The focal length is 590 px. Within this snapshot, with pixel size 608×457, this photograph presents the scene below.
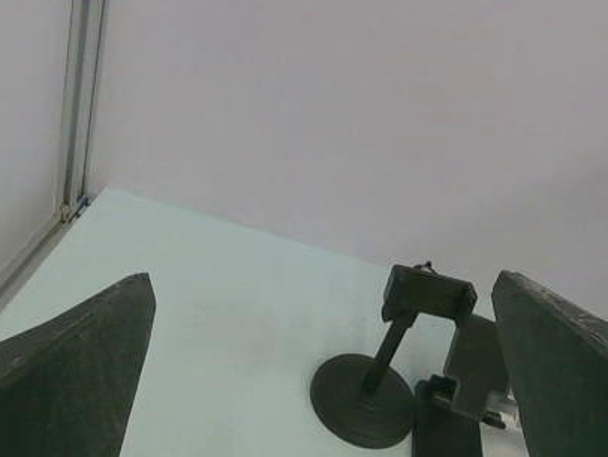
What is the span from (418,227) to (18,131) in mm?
496

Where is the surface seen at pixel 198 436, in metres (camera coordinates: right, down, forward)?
(-0.094, 0.185, 0.534)

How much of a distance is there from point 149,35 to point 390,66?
288 mm

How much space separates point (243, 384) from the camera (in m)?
0.595

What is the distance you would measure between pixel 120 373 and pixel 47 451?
0.032 metres

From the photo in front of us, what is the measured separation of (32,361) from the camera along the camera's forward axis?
92 mm

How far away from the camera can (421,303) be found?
1.626ft

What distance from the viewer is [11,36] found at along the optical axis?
1.800 feet

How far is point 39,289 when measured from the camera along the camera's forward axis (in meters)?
0.625

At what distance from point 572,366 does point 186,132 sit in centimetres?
69.5

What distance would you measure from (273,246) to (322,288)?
9.6cm

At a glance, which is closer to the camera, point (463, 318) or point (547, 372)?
point (547, 372)

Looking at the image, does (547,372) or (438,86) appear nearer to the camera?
(547,372)

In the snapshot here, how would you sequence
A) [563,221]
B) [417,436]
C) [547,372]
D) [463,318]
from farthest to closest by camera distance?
[563,221], [417,436], [463,318], [547,372]

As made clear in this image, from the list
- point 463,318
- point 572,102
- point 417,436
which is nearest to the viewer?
point 463,318

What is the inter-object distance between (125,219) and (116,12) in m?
0.254

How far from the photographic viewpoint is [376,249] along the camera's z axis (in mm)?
816

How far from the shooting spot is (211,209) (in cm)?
80.7

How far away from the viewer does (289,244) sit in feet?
2.662

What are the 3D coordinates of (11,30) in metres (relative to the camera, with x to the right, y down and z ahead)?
(-0.272, -0.184, 0.545)

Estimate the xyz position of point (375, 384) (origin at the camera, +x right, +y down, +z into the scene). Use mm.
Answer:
(72, 157, 595)

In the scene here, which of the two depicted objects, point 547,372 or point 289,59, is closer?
point 547,372

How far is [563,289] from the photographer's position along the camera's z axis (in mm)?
823
